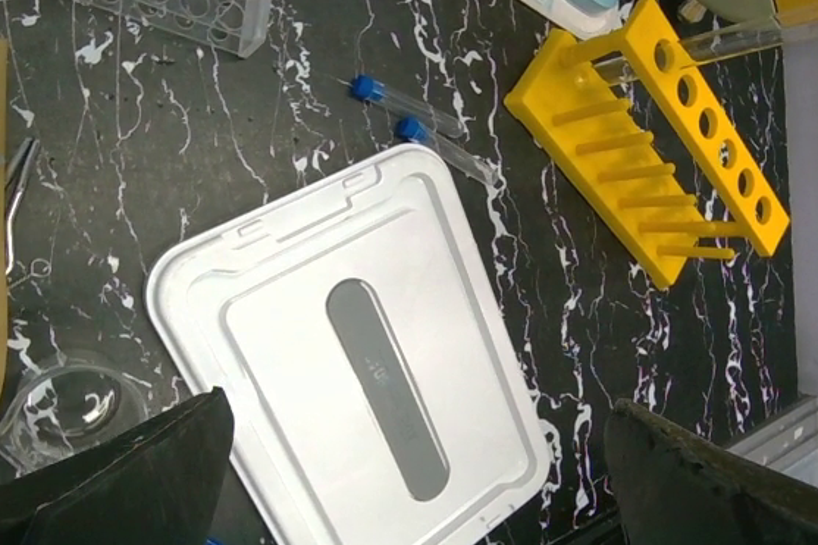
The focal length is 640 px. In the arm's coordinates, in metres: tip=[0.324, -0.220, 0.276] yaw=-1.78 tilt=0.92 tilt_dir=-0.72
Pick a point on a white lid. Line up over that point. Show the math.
White lid: at (323, 312)
Going straight down, the gripper lands at: (182, 318)
Gap right in the image ~ 0.085 m
Gap up in the image ~ 0.000 m
Image right, in the arm's axes = (cos(yaw), sin(yaw)) = (cos(-1.78), sin(-1.78)) = (-0.208, -0.978)
Image up, in the arm's axes = (-sin(yaw), cos(yaw)) = (0.978, -0.208)
Move = gap right * image right + gap up * image up = 0.085 * (-0.208, -0.978) + 0.000 * (0.978, -0.208) = (-0.018, -0.083) m
New position = tip + move = (0.324, -0.220) + (-0.018, -0.083) = (0.306, -0.303) m
Length of the move = sqrt((-0.018)**2 + (-0.083)**2) = 0.085 m
Lined up before moving (within 0.02 m)? 0.085 >= 0.02, so no
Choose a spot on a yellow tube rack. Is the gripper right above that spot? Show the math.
Yellow tube rack: at (561, 100)
Going straight down, the gripper lands at: (182, 318)
Gap right in the image ~ 0.279 m
Gap up in the image ~ 0.152 m
Image right, in the arm's axes = (cos(yaw), sin(yaw)) = (cos(-1.78), sin(-1.78)) = (-0.208, -0.978)
Image up, in the arm's axes = (-sin(yaw), cos(yaw)) = (0.978, -0.208)
Move = gap right * image right + gap up * image up = 0.279 * (-0.208, -0.978) + 0.152 * (0.978, -0.208) = (0.091, -0.304) m
New position = tip + move = (0.324, -0.220) + (0.091, -0.304) = (0.415, -0.524) m
Length of the move = sqrt(0.091**2 + (-0.304)**2) = 0.317 m
Lined up (within 0.02 m)? 0.317 >= 0.02, so no
